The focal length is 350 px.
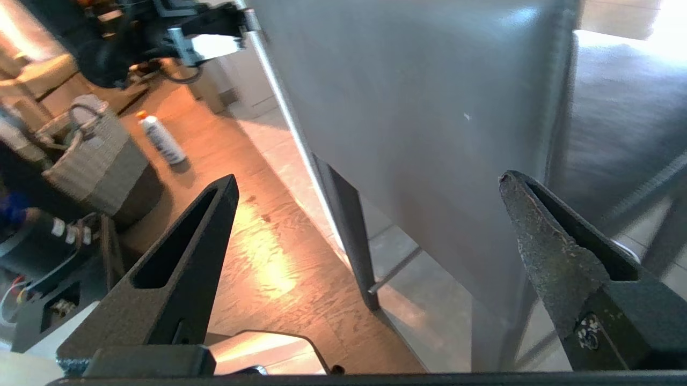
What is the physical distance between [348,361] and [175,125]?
156.6 cm

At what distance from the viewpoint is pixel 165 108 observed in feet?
6.629

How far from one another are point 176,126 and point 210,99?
23.3cm

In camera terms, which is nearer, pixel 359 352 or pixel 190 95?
pixel 359 352

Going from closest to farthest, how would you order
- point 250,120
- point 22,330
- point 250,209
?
1. point 22,330
2. point 250,209
3. point 250,120

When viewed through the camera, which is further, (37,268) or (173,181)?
(173,181)

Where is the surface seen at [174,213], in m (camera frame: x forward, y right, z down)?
(1.353, -0.665, 0.074)

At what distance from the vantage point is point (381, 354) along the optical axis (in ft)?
2.563

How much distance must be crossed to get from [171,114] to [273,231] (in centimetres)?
122.8

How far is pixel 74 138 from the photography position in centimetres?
115.8

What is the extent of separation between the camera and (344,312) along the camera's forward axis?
34.54 inches

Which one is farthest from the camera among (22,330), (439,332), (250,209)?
(250,209)

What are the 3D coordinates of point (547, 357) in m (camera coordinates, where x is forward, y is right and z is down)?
(0.712, 0.416, 0.337)

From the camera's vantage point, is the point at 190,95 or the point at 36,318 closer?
the point at 36,318

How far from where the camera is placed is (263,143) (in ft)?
4.856

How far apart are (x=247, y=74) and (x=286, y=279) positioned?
1027 mm

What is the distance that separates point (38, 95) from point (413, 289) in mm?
2160

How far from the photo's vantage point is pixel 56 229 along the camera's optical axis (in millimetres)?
511

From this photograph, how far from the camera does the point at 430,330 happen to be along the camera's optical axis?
2.619 ft

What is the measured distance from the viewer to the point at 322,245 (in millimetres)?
1041

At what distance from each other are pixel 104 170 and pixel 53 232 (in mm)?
869

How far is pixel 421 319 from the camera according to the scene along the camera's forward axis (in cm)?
82.1

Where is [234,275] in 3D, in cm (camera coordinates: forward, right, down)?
(104.2, -33.3, 24.2)
